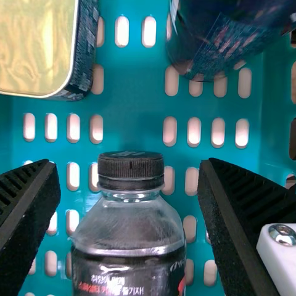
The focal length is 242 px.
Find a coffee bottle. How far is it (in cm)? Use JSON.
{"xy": [131, 229], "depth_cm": 12.4}
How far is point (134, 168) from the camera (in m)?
0.128
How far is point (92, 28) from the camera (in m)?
0.162
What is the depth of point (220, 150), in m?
0.183
